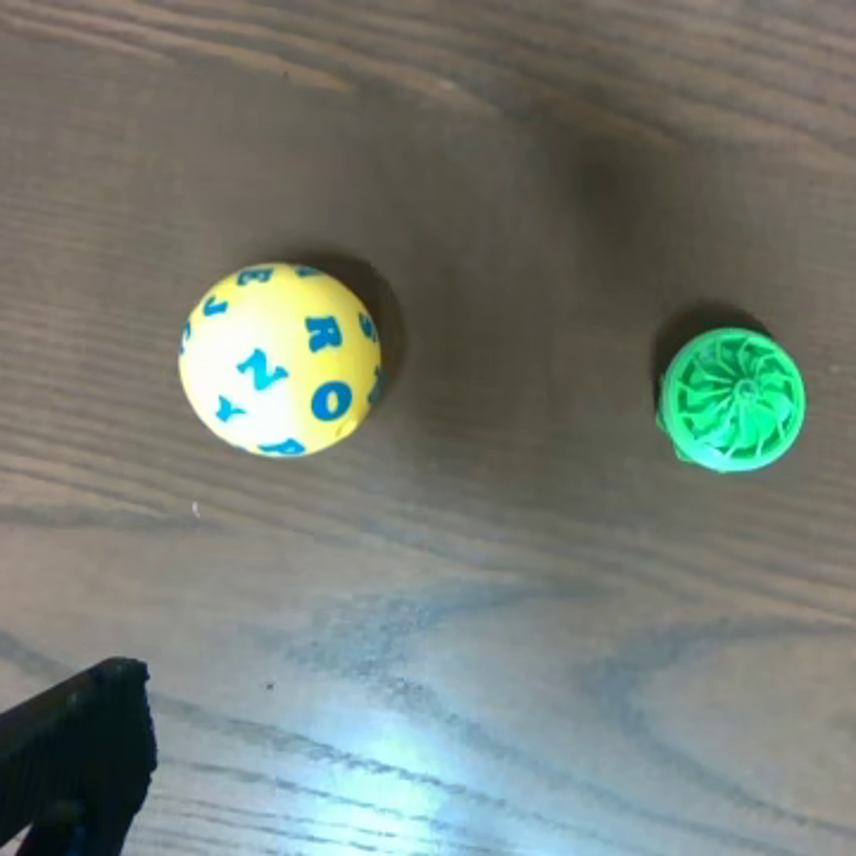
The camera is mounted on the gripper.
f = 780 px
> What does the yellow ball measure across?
6 centimetres
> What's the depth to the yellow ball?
24 centimetres
